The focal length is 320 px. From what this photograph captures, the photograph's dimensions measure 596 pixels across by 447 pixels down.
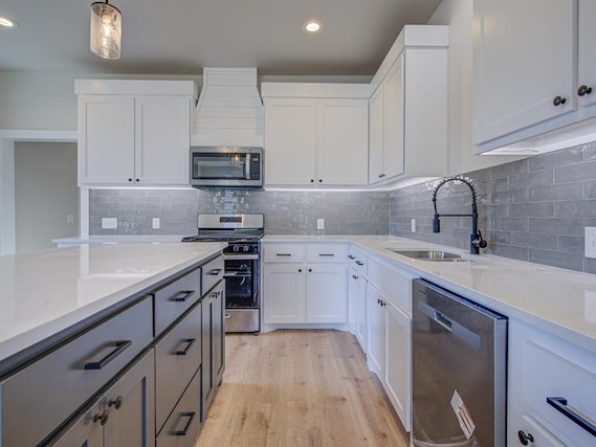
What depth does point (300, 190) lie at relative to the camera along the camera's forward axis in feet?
11.8

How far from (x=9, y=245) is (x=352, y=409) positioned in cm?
416

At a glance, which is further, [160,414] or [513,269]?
[513,269]

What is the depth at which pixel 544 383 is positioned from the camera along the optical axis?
2.28 ft

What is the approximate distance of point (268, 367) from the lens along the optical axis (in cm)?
238

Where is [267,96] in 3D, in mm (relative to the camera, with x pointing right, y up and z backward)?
(-307, 1297, -3257)

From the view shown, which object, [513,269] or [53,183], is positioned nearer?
[513,269]

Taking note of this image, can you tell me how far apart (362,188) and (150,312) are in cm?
277

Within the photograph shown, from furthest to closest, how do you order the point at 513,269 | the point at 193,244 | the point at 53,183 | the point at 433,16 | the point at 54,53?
the point at 53,183 → the point at 54,53 → the point at 433,16 → the point at 193,244 → the point at 513,269

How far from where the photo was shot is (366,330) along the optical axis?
2.39m

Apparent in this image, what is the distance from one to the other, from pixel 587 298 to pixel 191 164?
3.17 meters

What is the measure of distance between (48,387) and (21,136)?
13.8 ft

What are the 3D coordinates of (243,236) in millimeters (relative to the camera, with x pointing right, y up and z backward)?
(-548, -127, -3235)

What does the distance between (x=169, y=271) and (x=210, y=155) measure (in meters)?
2.37

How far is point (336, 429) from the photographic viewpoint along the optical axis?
1.69 m

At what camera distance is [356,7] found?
243 cm

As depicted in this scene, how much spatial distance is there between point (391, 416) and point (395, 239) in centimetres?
170

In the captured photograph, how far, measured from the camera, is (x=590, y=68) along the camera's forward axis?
0.87 metres

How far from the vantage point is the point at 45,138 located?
3.62m

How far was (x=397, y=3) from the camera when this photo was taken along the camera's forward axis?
237cm

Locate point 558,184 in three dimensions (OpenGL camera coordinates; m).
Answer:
(1.10, 0.16, -1.29)

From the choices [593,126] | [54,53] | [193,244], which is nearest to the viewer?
[593,126]

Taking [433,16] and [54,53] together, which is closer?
[433,16]
